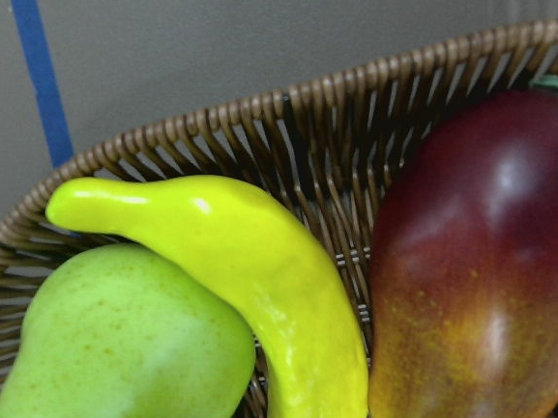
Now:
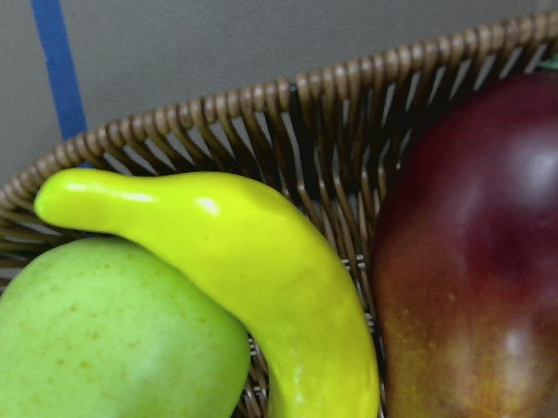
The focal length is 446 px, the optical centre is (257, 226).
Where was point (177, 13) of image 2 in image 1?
[151, 49]
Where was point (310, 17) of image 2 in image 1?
[269, 49]
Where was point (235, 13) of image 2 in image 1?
[202, 47]
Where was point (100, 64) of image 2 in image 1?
[84, 95]
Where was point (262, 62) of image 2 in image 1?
[228, 89]
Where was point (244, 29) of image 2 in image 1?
[210, 61]
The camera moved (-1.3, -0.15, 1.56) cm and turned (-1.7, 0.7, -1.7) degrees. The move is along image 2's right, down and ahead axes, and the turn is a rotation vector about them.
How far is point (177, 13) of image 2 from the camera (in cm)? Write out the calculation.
Match in image 1: (151, 49)
Lens distortion: small
Without the rotation = (151, 49) rotated by (1.7, -0.7, 1.7) degrees = (149, 30)
Disparity in x = 149 - 177 = -28 px
Pixels from centre = 149 - 257 = -108 px
Depth = (focal length * move right - pixels from centre * move ahead) / disparity = (446 * (-1.3) - (-108) * 1.56) / (-28) = (-579.8 - (-168.48)) / (-28) = -411.32 / (-28) = 14.7 cm
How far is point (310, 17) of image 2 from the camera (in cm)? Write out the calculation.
Match in image 1: (269, 49)
Lens distortion: small
Without the rotation = (269, 49) rotated by (1.7, -0.7, 1.7) degrees = (269, 34)
Disparity in x = 269 - 310 = -41 px
Pixels from centre = 269 - 257 = 12 px
Depth = (focal length * move right - pixels from centre * move ahead) / disparity = (446 * (-1.3) - 12 * 1.56) / (-41) = (-579.8 - 18.72) / (-41) = -598.52 / (-41) = 14.6 cm
